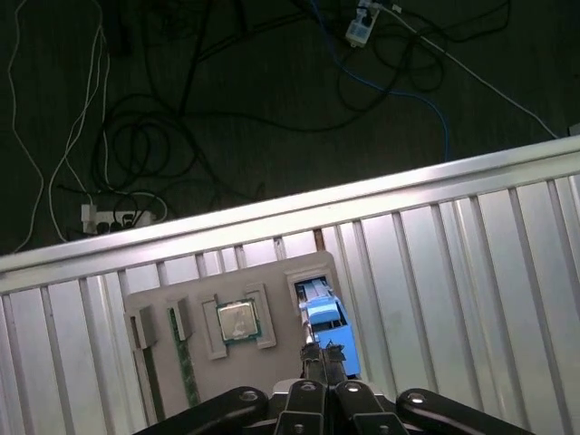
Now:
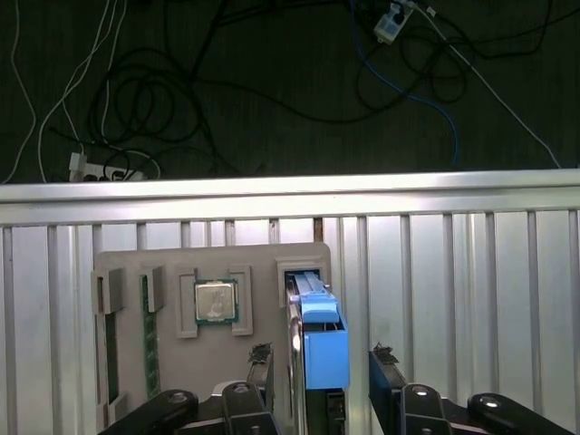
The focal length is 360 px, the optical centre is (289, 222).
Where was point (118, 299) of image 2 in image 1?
[151, 334]
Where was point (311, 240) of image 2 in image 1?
[314, 251]
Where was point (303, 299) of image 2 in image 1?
[308, 305]
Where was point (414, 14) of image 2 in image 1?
[381, 14]
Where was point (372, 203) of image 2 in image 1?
[364, 207]
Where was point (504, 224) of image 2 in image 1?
[488, 204]
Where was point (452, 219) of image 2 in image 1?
[440, 209]
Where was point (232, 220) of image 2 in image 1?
[240, 245]
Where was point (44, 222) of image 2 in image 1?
[75, 276]
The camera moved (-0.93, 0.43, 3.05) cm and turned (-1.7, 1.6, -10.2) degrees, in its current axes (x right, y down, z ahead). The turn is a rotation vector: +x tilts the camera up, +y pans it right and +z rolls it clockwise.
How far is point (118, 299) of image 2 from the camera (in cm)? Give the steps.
Match in image 1: (151, 334)
Lens distortion: small
Without the rotation = (151, 334) rotated by (1.7, -1.6, 10.2) degrees = (124, 297)
Parallax in x = 124 - 118 = 6 px, too small to triangulate
Estimated depth ≈ 29.8 cm
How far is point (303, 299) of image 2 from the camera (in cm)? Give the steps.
Match in image 1: (308, 305)
Lens distortion: small
Without the rotation = (308, 305) rotated by (1.7, -1.6, 10.2) degrees = (284, 295)
Parallax in x = 284 - 303 = -19 px
Pixels from centre = 284 - 289 = -5 px
Depth = (focal length × move right - pixels from centre × move ahead) / parallax = (360 × (-0.93) - (-5) × 3.05) / (-19) = (-334.8 - (-15.25)) / (-19) = -319.55 / (-19) = 16.8 cm
